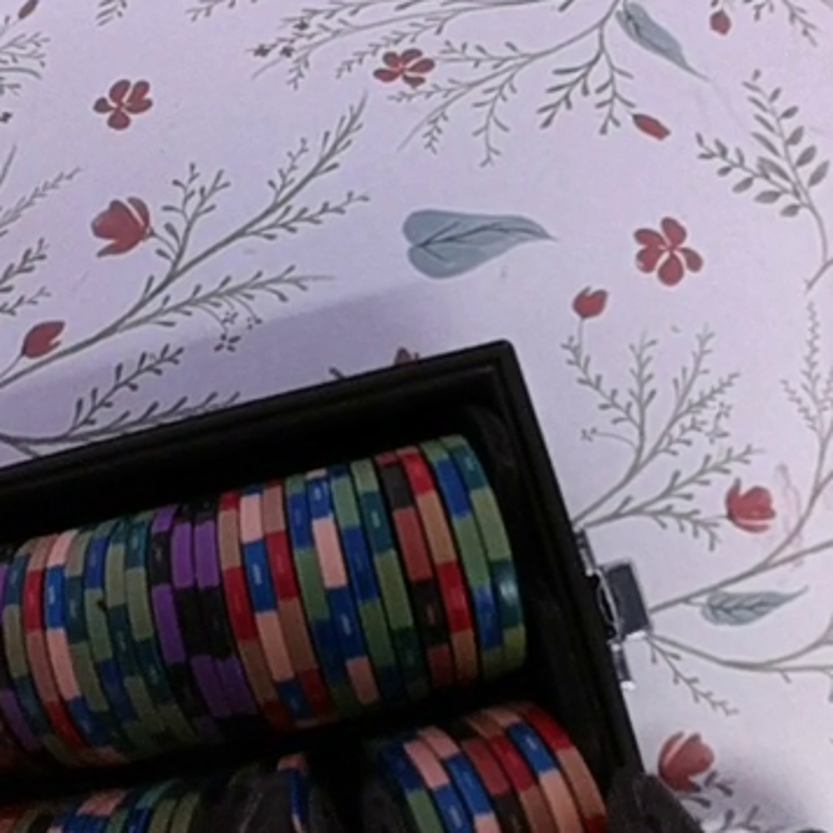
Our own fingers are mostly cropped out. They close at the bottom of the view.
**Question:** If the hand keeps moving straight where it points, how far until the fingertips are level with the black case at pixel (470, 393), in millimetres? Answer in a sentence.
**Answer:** To be level with the black case at pixel (470, 393), the gripper must still advance 54 mm.

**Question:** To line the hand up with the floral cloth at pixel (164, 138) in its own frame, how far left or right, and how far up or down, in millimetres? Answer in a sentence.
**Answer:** In the gripper's own frame, pointing the fingers straight at the floral cloth at pixel (164, 138) calls for a shift of 71 mm left and 69 mm up.

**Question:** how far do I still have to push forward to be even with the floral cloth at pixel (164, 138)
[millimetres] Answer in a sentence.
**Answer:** Only counting the approach direction, the floral cloth at pixel (164, 138) is forward of the fingertip plane by 131 mm.

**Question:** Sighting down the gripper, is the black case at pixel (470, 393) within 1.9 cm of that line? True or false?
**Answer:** false

